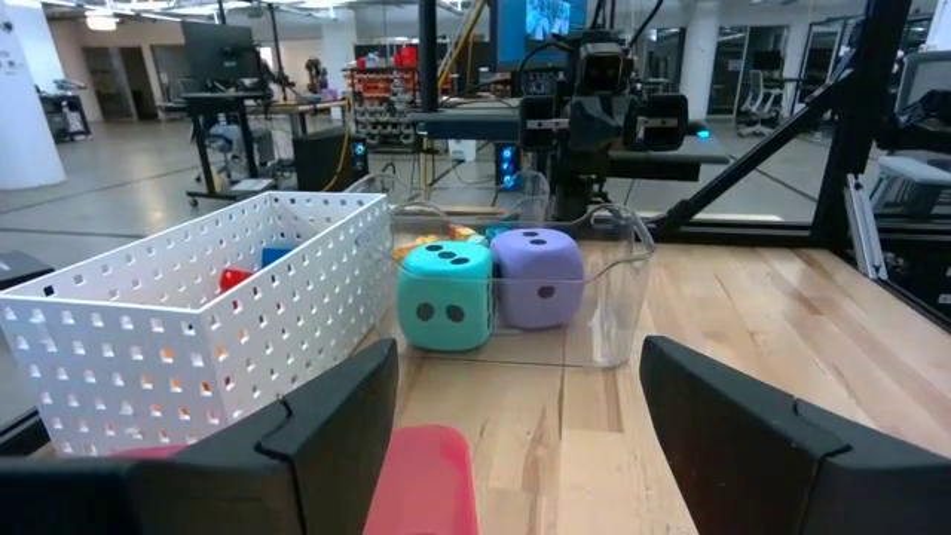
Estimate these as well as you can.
1. Robot, how far forward along the gripper's axis is the teal die at [445, 294] from your fingertips?
Roughly 28.9 centimeters
2. Robot, how far forward along the gripper's axis is the purple die at [538, 278] from your fingertips?
Roughly 33.1 centimeters
3. You're trying to reach the purple die at [538, 278]. Move left or right?
Right
